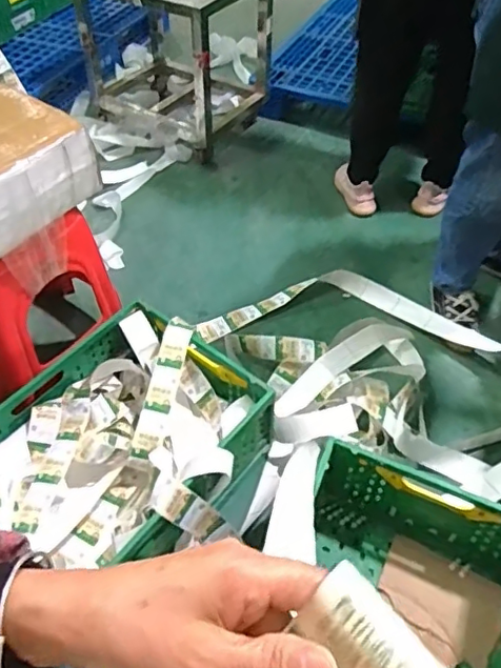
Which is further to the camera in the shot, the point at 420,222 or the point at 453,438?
the point at 420,222

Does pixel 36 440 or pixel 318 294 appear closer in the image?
pixel 36 440

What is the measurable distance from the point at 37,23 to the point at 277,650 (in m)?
2.673

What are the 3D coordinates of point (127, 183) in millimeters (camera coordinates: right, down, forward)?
(-412, -507, 1903)

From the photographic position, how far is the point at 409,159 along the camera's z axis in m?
1.832

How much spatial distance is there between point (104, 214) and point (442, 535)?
1.244 meters

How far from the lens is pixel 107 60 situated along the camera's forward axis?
2.304 m

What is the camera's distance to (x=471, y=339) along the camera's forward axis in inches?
58.57

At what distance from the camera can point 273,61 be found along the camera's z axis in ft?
6.756

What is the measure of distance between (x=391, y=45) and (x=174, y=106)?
2.766ft

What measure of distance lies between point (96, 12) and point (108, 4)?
0.065 metres

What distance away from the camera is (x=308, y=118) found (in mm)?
2199

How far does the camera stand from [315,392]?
54.37 inches

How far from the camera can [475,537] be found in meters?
1.165

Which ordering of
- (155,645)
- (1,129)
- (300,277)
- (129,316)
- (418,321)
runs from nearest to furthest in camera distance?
(155,645), (1,129), (129,316), (418,321), (300,277)

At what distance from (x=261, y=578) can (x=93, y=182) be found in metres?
0.944

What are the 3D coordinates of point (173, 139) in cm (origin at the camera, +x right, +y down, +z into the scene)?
(-27.8, -70.4, 203.3)

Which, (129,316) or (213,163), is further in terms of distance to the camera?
(213,163)

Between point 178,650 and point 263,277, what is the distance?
1430 mm

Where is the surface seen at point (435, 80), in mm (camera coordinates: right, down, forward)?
(526, -723, 1628)

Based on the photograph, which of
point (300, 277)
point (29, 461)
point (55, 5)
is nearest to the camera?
point (29, 461)

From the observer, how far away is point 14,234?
3.291 ft

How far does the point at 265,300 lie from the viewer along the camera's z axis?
1605mm
